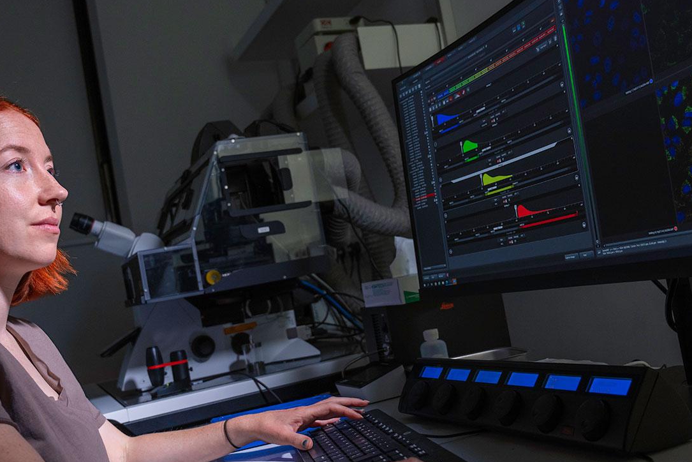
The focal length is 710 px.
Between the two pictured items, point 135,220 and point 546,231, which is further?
point 135,220

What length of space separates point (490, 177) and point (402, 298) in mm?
414

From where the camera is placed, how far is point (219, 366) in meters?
1.78

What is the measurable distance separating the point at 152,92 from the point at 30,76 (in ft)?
2.30

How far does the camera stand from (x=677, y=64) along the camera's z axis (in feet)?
2.41

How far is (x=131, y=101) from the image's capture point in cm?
293

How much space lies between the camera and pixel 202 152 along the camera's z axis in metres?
2.18

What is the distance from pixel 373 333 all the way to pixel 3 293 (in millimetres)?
777

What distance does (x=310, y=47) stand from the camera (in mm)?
2104

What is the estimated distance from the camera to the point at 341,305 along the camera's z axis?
200cm

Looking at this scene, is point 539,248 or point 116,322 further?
point 116,322

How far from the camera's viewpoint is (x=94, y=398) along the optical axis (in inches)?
71.6

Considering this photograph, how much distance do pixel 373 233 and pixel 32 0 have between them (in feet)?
7.57

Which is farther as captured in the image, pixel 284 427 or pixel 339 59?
pixel 339 59

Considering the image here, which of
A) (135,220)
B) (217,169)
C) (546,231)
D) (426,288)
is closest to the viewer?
(546,231)

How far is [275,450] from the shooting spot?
3.36 ft

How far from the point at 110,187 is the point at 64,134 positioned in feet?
1.04

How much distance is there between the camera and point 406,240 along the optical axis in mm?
1886

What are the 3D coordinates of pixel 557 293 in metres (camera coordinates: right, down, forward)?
(0.47, 0.14, 1.58)

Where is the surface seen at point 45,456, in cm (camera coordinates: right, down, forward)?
(-36, 27, 85)

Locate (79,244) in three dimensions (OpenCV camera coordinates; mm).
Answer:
(-1108, 57, 2949)

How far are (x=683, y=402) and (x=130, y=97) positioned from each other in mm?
2614

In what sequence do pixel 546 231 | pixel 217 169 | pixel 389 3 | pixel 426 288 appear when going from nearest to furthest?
pixel 546 231 < pixel 426 288 < pixel 217 169 < pixel 389 3
